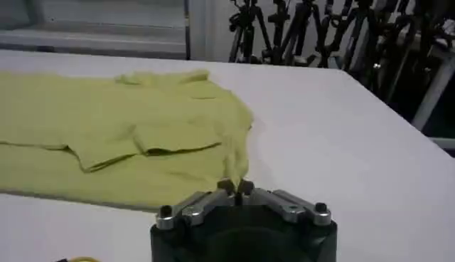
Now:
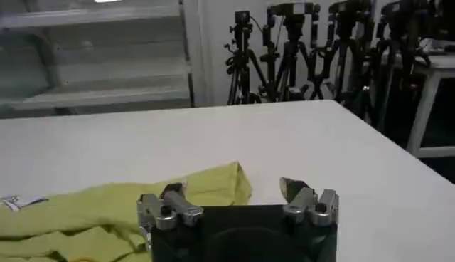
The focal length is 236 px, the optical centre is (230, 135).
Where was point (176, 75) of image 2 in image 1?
[172, 28]
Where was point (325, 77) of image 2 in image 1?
[334, 49]
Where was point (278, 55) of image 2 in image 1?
[288, 17]
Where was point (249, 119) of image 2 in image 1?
[247, 80]
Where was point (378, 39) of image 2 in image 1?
[399, 14]
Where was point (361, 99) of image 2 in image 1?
[369, 77]
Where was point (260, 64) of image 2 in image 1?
[267, 25]
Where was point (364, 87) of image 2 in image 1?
[375, 65]
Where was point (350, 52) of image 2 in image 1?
[366, 24]
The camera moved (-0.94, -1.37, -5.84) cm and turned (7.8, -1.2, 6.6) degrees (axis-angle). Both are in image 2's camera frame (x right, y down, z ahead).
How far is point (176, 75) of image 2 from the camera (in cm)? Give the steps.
Match in image 1: (172, 28)
Lens distortion: small
With the camera's turn undone = (172, 28) rotated by (-7.8, 1.2, -6.6) degrees = (170, 72)
Shift in x = 170 - 176 = -6 px, too small to triangulate
Depth ~ 143.0 cm
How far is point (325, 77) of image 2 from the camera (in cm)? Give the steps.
Match in image 1: (334, 49)
Lens distortion: small
With the camera's turn undone = (334, 49) rotated by (-7.8, 1.2, -6.6) degrees = (327, 72)
Shift in y = 72 - 77 = -5 px, too small to triangulate
Depth ~ 138.0 cm
